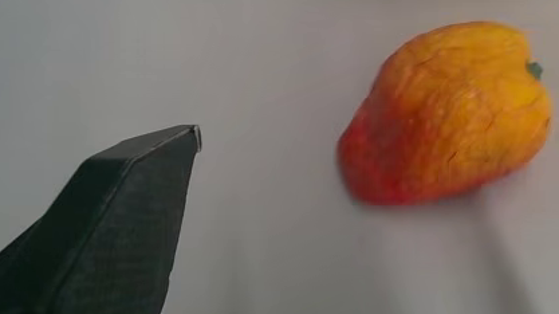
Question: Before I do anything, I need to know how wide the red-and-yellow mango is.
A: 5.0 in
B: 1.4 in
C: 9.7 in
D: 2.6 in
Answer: D

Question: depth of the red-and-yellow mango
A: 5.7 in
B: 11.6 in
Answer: A

